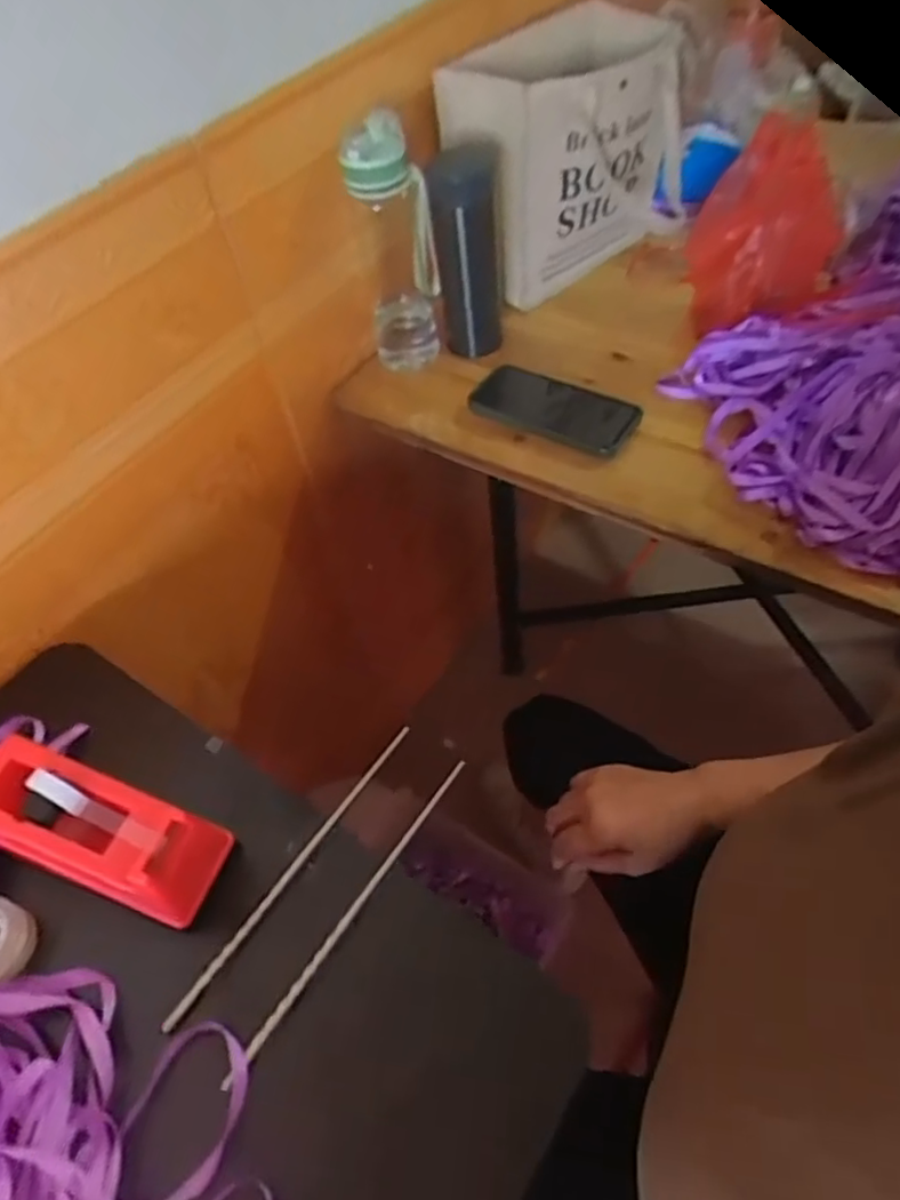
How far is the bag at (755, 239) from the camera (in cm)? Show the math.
Edges: (773, 112), (772, 315)
Real size ≈ 20.4 cm
Size in pixels = √((773 - 772)² + (315 - 112)²) = 203 px
Focal length ≈ 720 px
Depth = focal length · real size / size in pixels = 720 · 20.4 / 203 = 72.4 cm
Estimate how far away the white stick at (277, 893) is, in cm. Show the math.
Edges: (407, 728), (163, 1032)
Real size ≈ 24.6 cm
Size in pixels = √((407 - 163)² + (1032 - 728)²) = 390 px
Depth = focal length · real size / size in pixels = 720 · 24.6 / 390 = 45.4 cm
